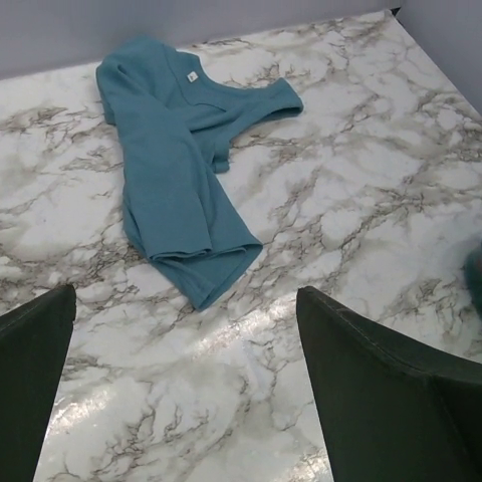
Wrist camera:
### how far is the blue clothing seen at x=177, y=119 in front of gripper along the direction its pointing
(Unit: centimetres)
38.9

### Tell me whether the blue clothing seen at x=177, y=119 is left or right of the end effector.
left

